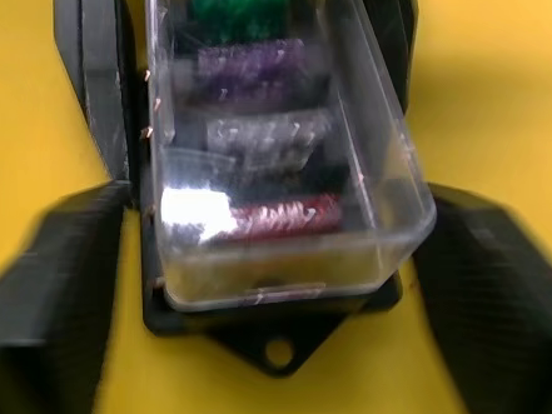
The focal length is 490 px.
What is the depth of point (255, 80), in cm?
9.4
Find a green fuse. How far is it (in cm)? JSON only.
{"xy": [247, 11], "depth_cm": 10.3}
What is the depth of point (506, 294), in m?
0.067
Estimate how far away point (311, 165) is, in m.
0.088
